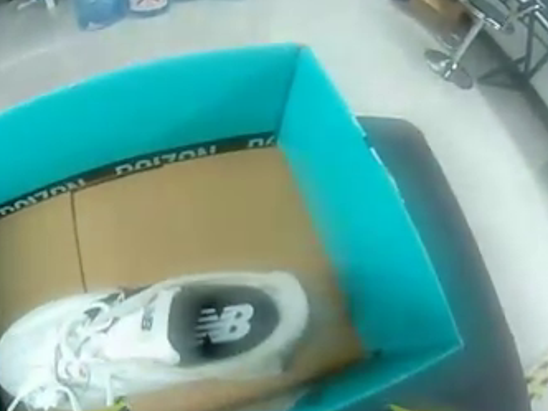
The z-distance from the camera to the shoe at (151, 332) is 19.6 centimeters.
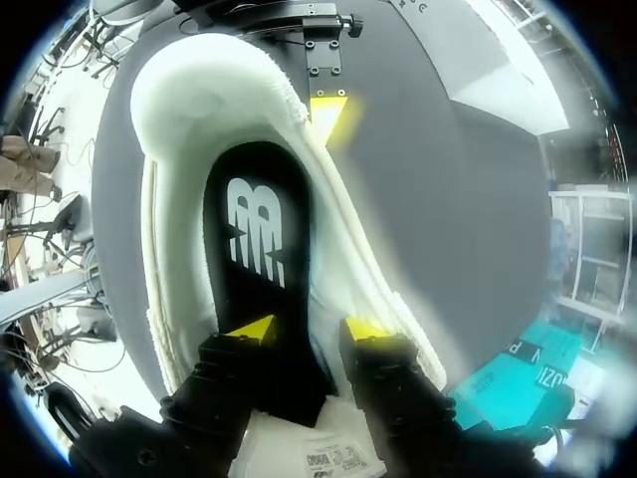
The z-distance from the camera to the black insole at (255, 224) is 10.6 centimeters.
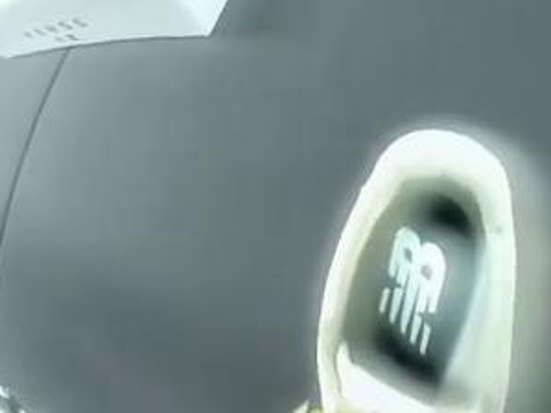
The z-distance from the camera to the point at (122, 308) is 28.1 centimeters.
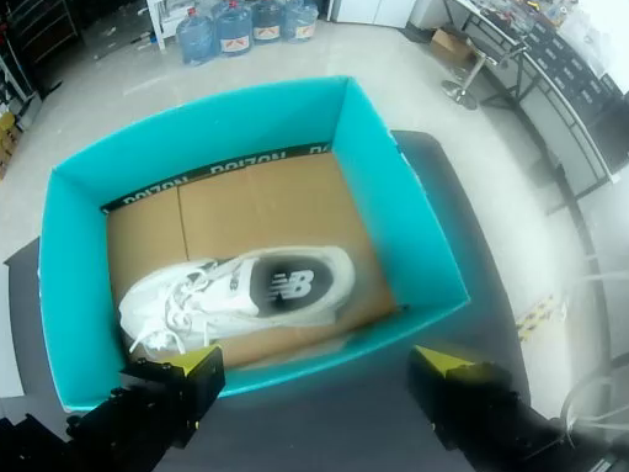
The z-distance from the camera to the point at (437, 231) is 21.9 centimeters.
